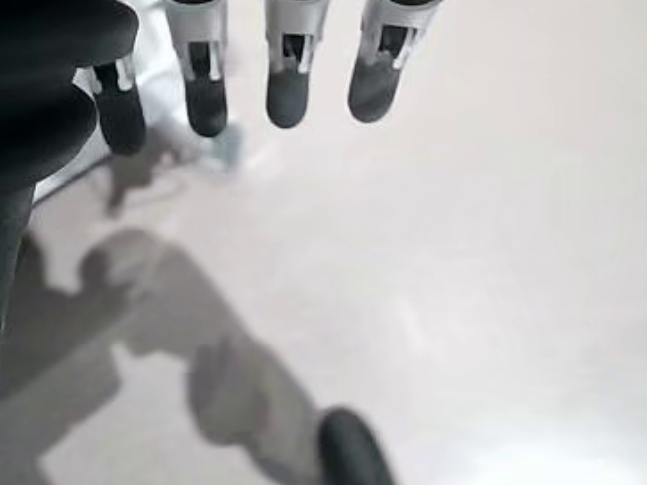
Prompt: I need the actual distance from the spot at (27, 405) to the spot at (498, 29), not the on-screen one. In m, please. Round it.
Response: 0.78

Prompt: Camera-to-spot at (617, 57) range (m)? Round it.
Response: 0.71

Prompt: distance from camera to the spot at (27, 405) (m)? Round it.
Response: 0.69

Prompt: please estimate depth for the spot at (503, 77)
In m, please. Round it.
Response: 0.72

